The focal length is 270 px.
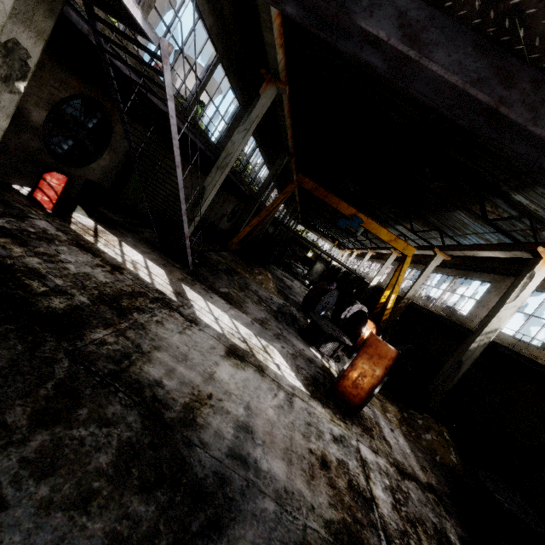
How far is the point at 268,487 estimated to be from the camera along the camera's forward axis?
12.0 ft

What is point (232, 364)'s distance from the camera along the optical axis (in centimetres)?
589

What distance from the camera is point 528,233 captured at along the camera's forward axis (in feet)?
43.4

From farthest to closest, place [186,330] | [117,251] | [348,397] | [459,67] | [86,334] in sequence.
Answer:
[117,251] > [348,397] > [186,330] > [86,334] > [459,67]

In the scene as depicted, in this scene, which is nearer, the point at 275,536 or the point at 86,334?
the point at 275,536

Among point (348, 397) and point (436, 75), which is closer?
point (436, 75)

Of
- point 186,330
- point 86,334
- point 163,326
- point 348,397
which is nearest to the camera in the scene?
point 86,334

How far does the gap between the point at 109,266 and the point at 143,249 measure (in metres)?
2.51

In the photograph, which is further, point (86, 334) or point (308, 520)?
point (86, 334)

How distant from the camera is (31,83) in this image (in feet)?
21.0

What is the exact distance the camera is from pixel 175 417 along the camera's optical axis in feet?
12.3

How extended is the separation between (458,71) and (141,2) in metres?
10.2

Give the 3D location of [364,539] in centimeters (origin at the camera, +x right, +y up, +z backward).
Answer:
(130, -376, -384)

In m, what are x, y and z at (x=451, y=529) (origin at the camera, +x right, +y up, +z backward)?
(3.49, -5.00, -5.31)

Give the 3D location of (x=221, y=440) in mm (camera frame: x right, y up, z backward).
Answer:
(-721, -2394, -3879)

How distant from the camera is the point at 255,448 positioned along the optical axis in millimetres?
4125

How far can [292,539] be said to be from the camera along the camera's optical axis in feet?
10.5

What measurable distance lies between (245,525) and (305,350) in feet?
22.0

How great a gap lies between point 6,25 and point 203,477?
5912 mm

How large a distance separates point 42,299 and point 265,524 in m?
4.43

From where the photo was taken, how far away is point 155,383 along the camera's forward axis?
13.4 ft

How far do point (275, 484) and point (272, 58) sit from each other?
12.0 meters

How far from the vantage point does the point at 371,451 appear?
20.0 ft
